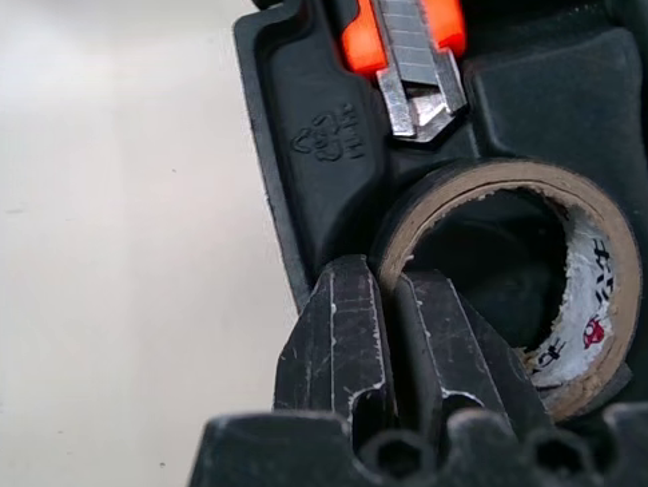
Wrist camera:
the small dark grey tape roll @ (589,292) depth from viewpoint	10.8 centimetres
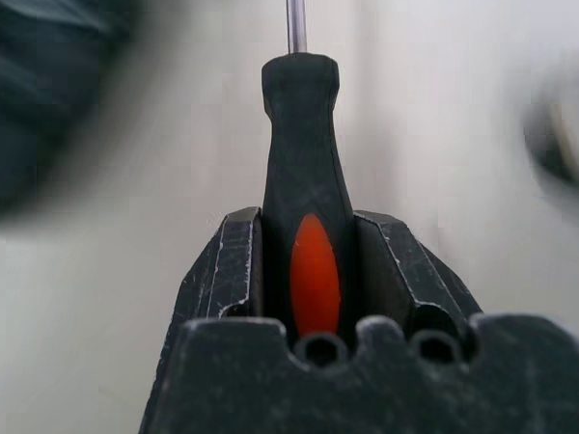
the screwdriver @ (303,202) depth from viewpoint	8.6 centimetres
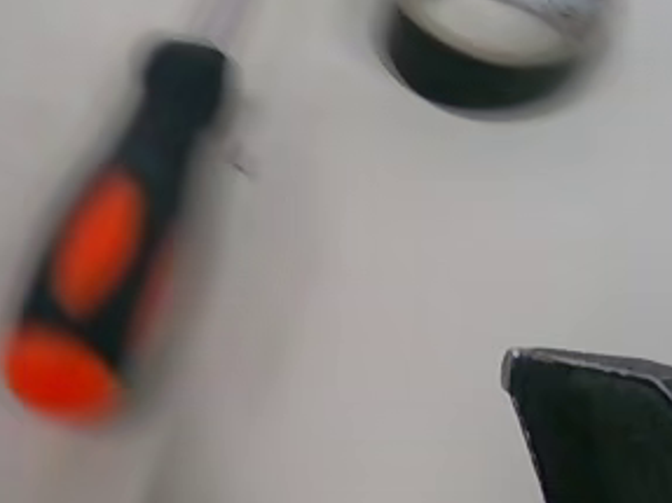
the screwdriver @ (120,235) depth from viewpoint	18.1 centimetres
